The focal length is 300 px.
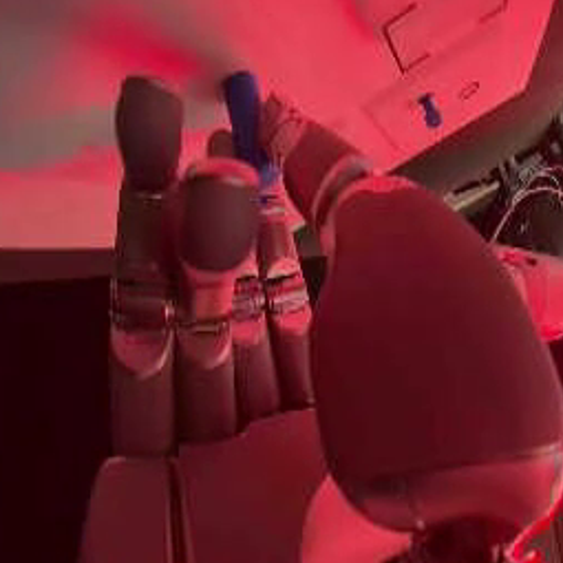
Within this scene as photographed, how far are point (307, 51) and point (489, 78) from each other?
19.3 centimetres

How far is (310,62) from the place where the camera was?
0.134m

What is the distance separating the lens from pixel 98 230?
214mm

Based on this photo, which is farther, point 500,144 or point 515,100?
point 500,144

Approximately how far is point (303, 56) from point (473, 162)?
1.627 feet

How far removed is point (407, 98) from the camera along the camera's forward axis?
19.0 cm

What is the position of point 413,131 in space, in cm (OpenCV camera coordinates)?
(12.6, -11.5, 25.0)

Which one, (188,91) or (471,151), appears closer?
(188,91)

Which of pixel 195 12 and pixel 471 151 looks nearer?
pixel 195 12

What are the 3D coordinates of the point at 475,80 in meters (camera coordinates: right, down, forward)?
(0.163, -0.136, 0.192)

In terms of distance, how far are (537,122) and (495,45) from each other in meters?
0.387

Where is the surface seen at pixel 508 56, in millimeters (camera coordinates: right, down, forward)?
(190, -151, 171)

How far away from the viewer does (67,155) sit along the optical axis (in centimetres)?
12.8

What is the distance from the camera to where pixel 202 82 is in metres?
0.122

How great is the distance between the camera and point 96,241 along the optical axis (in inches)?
9.13

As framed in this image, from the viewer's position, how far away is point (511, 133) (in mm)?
383

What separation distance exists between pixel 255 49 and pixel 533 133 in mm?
648

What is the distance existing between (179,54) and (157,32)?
1.4cm

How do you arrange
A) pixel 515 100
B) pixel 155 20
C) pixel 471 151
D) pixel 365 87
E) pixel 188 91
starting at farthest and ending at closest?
pixel 471 151
pixel 515 100
pixel 365 87
pixel 188 91
pixel 155 20

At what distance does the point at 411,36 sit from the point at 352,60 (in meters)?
0.037

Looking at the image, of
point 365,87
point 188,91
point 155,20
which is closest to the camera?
point 155,20

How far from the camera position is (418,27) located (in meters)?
0.108

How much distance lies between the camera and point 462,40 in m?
0.141
